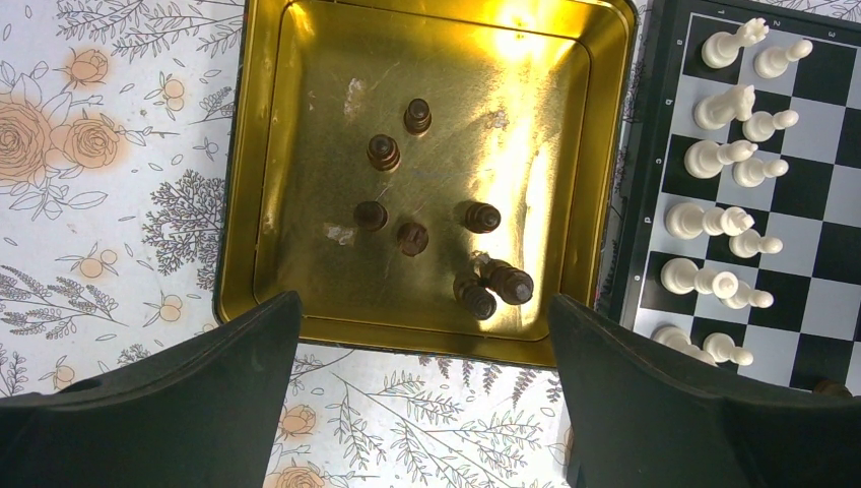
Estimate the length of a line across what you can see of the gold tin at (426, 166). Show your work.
Physical span ≈ 16.8 cm
Edges: (232, 146), (608, 185)
Span in the image = √((608 − 232)² + (185 − 146)²) = 378 px
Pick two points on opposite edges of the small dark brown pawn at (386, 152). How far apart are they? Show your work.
Physical span ≈ 1.6 cm
Edges: (367, 152), (399, 152)
Span in the image = 399 − 367 = 32 px
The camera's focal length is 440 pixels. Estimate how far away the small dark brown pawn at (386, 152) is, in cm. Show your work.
Depth = focal length × physical span ÷ span in the image = 440 × 1.6 ÷ 32 = 22.0 cm
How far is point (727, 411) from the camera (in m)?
0.061
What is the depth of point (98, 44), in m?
0.227
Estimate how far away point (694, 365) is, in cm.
8.6
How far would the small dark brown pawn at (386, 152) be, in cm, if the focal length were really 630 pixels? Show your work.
Depth = focal length × physical span ÷ span in the image = 630 × 1.6 ÷ 32 = 31.5 cm
